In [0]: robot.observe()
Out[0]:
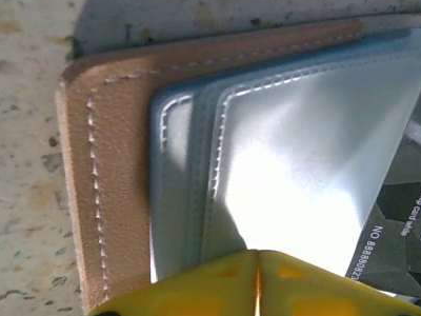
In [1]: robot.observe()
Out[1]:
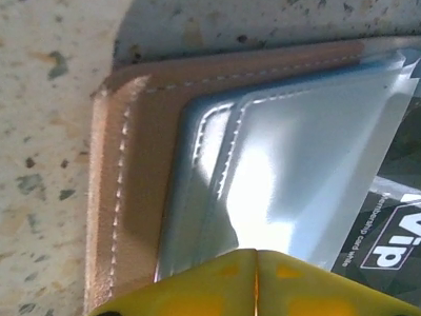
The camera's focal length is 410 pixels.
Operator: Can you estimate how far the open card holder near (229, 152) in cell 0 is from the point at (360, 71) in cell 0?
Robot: Around 3 cm.
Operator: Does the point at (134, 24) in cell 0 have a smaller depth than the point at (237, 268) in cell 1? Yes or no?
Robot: Yes.
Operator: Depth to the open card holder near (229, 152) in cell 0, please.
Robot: Around 7 cm.
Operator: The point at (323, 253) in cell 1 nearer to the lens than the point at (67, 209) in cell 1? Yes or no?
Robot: No.
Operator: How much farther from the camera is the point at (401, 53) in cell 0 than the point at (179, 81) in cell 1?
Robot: 2 cm.
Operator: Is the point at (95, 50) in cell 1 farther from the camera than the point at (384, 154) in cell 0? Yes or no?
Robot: No.
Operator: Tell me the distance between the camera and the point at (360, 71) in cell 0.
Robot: Around 8 cm.
